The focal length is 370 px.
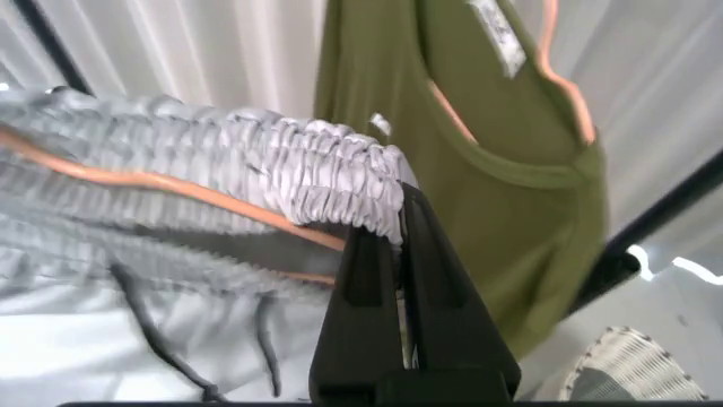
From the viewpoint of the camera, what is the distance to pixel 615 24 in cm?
72.6

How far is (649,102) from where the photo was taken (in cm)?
81.8

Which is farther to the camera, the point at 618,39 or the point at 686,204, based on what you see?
the point at 618,39

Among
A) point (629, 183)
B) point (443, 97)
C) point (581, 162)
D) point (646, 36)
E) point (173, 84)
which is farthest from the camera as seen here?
point (173, 84)

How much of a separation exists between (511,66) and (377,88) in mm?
189

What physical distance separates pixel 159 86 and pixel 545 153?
144.6 centimetres

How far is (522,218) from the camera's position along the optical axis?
0.784 feet

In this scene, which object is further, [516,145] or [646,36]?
[646,36]

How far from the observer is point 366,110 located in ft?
1.421

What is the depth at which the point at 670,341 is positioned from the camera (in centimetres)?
108.0

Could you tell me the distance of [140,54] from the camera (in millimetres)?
1218

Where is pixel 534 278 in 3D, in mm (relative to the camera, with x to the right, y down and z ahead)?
(120, 51, 243)

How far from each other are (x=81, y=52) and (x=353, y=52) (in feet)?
4.322

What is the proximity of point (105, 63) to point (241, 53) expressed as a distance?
21.76 inches

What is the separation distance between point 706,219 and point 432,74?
1184 millimetres

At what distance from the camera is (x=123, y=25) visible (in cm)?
113.6

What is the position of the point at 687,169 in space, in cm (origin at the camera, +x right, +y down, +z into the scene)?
(83.8, -8.5, 90.0)

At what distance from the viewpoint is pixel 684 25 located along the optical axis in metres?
0.692

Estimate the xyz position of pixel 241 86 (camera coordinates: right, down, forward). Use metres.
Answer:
(-0.398, -0.397, 1.235)

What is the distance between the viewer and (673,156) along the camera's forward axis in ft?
2.930

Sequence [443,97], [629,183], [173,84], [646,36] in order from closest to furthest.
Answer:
[443,97] < [646,36] < [629,183] < [173,84]

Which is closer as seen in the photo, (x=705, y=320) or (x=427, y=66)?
(x=427, y=66)

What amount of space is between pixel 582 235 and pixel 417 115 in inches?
6.51
